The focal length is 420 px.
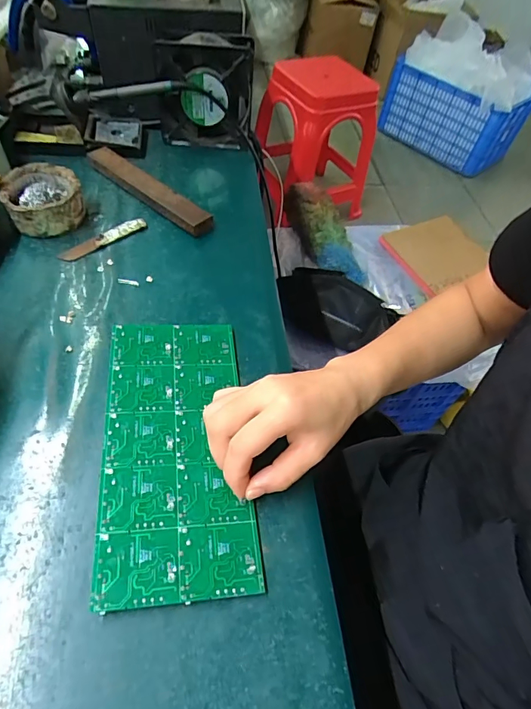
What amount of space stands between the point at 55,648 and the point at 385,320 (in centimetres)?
69.6

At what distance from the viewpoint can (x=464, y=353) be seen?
423 mm

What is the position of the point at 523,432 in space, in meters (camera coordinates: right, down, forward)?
(0.166, 0.051, 0.279)

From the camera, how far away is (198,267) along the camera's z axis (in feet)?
1.501

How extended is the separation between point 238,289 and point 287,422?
8.21 inches

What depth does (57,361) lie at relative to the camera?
0.362 meters

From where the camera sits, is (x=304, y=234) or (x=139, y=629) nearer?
(x=139, y=629)

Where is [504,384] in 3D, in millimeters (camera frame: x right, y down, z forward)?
(168, 21, 304)

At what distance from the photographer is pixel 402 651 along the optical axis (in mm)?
370

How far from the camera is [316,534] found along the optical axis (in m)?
0.294

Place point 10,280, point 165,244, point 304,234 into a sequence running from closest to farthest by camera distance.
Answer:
1. point 10,280
2. point 165,244
3. point 304,234

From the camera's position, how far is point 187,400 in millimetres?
341

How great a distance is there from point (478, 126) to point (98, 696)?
2589 mm

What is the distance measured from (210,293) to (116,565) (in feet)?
0.864

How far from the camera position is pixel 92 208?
0.501 m

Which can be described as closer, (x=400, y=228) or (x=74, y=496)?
(x=74, y=496)

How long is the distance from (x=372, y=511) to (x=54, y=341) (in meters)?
0.352

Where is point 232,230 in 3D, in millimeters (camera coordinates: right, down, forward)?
(-41, -149, 516)

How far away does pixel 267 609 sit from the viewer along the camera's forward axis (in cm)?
26.3

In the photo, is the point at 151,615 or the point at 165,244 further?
the point at 165,244

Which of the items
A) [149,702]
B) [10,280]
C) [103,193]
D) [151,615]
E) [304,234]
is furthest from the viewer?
[304,234]

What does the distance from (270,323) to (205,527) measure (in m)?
0.201

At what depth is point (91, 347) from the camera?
37.6cm
